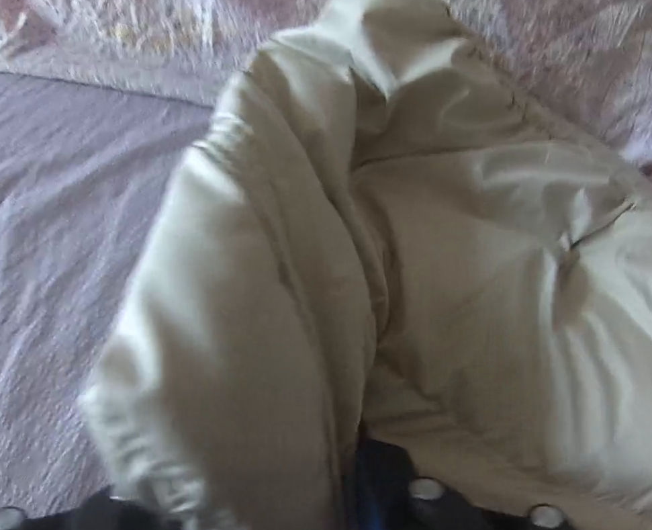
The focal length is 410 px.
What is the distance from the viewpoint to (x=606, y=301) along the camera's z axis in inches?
6.51

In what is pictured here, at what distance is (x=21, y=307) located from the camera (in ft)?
0.485

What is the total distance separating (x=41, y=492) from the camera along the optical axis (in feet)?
0.377

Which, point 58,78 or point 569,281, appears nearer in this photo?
point 569,281

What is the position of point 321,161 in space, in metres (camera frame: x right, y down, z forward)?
(-0.001, -0.033, 0.129)

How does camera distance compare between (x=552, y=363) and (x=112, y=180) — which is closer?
(x=552, y=363)

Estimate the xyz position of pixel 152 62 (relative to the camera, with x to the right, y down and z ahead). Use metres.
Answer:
(-0.107, -0.135, 0.229)

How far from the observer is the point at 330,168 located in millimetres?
130

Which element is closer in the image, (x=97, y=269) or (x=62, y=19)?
(x=97, y=269)

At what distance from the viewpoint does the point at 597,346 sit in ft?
0.513

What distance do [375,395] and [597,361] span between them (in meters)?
0.105

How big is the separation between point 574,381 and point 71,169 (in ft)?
0.878

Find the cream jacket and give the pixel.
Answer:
(448, 277)

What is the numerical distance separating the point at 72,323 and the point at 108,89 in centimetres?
16.1

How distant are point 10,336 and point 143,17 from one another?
0.207m

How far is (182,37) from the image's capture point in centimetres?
22.2

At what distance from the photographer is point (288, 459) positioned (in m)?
0.083

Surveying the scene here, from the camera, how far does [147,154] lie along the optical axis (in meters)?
0.204
